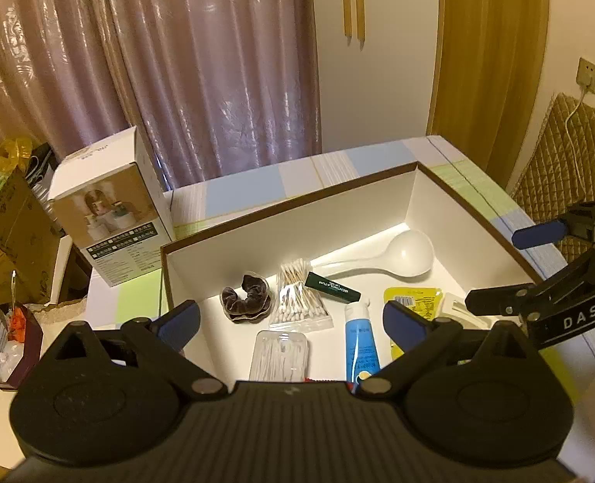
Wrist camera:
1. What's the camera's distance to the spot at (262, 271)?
37.7 centimetres
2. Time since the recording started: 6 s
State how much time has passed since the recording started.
6 seconds
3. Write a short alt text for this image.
Robot gripper facing an open box of small everyday items on a table.
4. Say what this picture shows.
A black gripper with blue-padded fingers is in front of an open white box of small household items on a checked tablecloth.
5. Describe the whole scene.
An open box with a white interior sits on a pastel checked cloth, holding a scrunchie, cotton swabs, a white spoon, a blue tube and other small things. A printed carton stands to its left, with shiny curtains and a pale cabinet behind. Black gripper parts with blue pads fill the foreground, and another arm reaches in from the right.
